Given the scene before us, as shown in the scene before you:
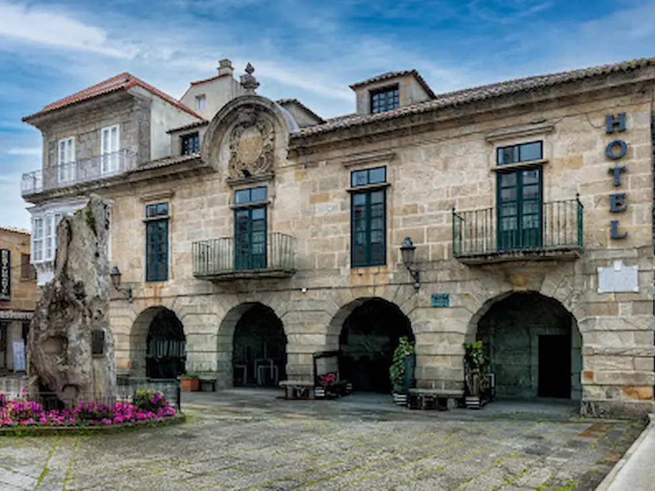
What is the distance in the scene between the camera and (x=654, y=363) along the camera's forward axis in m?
13.6

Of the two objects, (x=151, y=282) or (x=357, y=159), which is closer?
(x=357, y=159)

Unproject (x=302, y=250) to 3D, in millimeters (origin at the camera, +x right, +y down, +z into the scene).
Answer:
(-676, 133, 18019)

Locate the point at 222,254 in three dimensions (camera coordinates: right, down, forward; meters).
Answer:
(-2.99, 0.26, 19.16)

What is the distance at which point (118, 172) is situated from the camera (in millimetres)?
21663

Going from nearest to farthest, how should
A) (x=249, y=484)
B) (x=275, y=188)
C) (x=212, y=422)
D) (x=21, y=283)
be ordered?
1. (x=249, y=484)
2. (x=212, y=422)
3. (x=275, y=188)
4. (x=21, y=283)

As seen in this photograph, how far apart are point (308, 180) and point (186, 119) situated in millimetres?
8315

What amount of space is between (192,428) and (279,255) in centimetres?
725

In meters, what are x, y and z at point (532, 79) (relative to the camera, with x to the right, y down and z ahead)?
(5.10, -4.13, 17.07)

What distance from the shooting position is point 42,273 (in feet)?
77.0

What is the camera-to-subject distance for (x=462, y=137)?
52.4ft

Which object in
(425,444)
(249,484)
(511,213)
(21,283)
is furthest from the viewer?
(21,283)

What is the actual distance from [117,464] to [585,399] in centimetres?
958

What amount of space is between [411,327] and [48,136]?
600 inches

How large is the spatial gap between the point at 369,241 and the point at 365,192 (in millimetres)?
1291

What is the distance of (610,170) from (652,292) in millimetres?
2594

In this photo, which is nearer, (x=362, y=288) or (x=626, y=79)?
(x=626, y=79)

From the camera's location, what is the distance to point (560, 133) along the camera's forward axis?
14788 millimetres

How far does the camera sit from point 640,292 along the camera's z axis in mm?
13688

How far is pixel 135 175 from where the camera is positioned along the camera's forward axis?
21.0 metres

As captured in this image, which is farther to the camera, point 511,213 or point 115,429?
point 511,213

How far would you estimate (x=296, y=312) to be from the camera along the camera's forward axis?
705 inches

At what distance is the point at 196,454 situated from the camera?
9.27m
